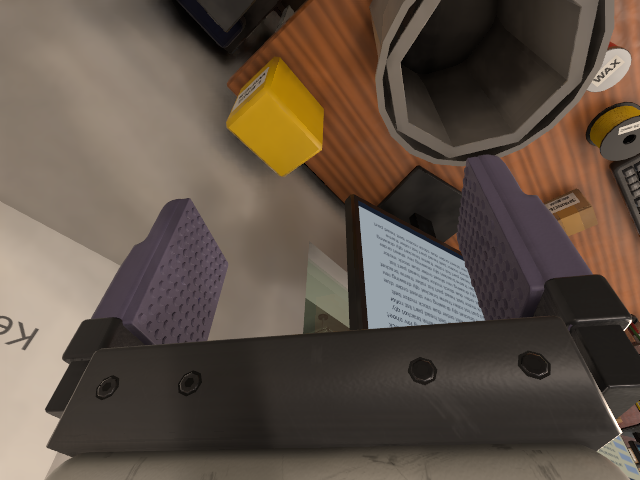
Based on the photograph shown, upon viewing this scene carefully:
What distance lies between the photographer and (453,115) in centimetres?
45.0

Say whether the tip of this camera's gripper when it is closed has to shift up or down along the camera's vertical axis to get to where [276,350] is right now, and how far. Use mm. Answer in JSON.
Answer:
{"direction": "down", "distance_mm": 30}

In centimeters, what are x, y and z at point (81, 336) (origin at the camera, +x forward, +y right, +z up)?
(8.6, -5.9, -2.4)

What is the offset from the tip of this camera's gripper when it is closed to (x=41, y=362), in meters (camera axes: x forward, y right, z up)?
(0.113, -0.199, -0.094)

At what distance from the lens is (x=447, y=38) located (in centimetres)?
51.7

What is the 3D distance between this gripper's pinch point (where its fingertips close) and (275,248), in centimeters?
39.9

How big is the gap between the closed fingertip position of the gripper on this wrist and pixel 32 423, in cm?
24.9

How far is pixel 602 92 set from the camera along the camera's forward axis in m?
0.572

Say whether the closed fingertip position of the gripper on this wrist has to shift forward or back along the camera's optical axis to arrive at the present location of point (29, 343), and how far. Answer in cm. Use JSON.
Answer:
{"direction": "forward", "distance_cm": 11.2}

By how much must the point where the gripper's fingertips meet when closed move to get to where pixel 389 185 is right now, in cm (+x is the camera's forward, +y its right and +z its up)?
(58.6, 14.0, 10.5)

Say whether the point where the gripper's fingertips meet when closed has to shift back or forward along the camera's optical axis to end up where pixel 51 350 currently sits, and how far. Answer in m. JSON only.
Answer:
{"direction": "forward", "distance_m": 0.120}

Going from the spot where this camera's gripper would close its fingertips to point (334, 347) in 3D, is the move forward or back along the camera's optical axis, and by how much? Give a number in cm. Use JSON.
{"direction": "back", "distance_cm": 6.6}

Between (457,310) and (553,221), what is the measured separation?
481mm

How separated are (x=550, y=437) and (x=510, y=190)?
65mm

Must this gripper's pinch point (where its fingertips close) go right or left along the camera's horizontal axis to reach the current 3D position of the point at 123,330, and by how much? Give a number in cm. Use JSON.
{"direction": "left", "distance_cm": 5.4}

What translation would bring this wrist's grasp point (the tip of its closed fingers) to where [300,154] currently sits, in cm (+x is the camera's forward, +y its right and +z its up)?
(39.0, -3.3, 12.1)

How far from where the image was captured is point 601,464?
0.047 meters

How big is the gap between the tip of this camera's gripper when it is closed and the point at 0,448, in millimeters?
252

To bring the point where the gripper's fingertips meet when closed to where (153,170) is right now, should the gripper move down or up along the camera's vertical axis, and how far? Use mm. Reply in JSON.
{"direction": "up", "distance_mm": 73}

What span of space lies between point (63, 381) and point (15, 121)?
1.100 feet
